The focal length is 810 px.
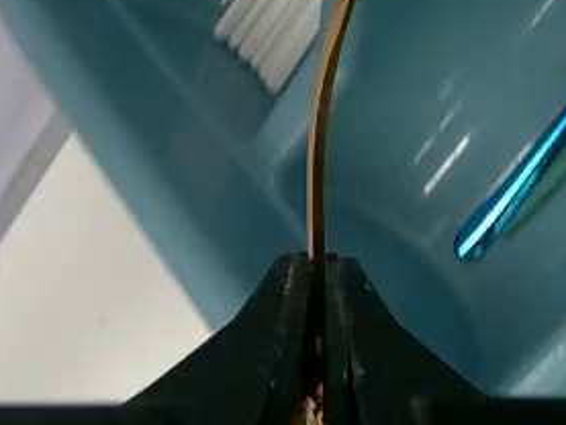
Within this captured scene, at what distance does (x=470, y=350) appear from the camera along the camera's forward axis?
25.9cm

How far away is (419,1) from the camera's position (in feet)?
0.820

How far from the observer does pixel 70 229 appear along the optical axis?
43.8cm

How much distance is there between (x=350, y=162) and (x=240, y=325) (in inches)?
7.21

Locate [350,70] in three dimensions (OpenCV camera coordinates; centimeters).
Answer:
(2.2, -4.6, 25.9)

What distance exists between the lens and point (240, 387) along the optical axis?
86 mm

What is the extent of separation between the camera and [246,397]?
0.083 m

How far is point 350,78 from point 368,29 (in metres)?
0.019

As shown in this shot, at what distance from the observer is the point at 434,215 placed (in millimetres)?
289

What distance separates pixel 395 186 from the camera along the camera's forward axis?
0.949 ft

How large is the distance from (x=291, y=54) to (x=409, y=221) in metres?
0.092

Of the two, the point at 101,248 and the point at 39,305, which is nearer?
the point at 101,248

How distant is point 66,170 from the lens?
44.1 centimetres

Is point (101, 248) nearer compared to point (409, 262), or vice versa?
point (409, 262)

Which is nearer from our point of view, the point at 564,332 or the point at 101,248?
the point at 564,332

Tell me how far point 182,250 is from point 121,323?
0.565 ft

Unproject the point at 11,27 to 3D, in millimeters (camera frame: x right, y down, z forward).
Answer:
(-105, -72, 312)
